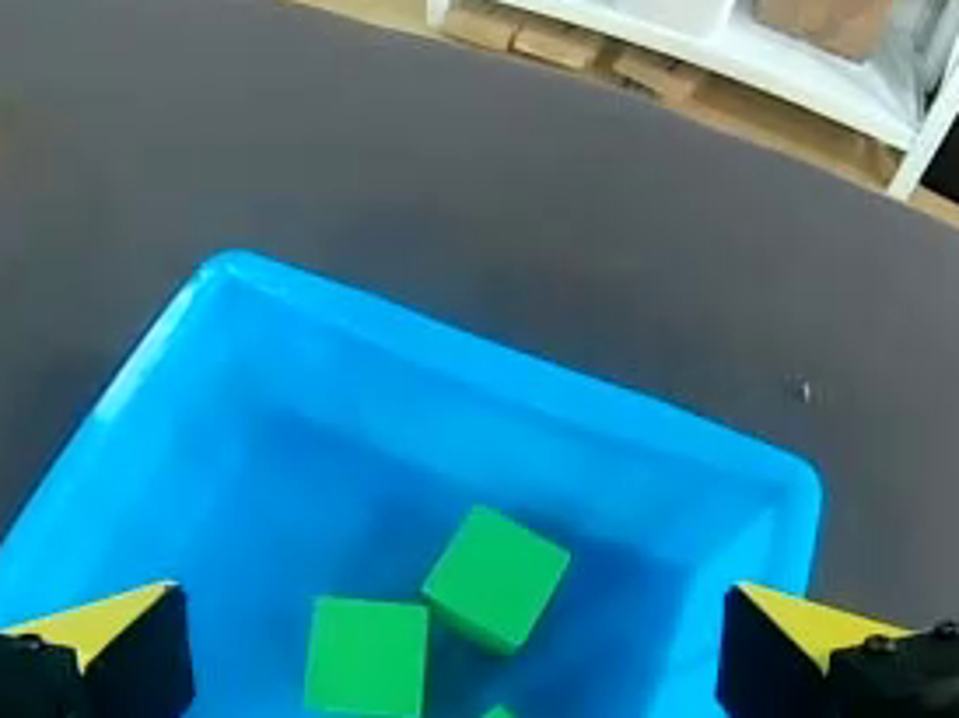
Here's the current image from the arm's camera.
I'd like to know the width of the green cube at (495, 579). Report lengths in mm. Roughly is fine.
about 29 millimeters
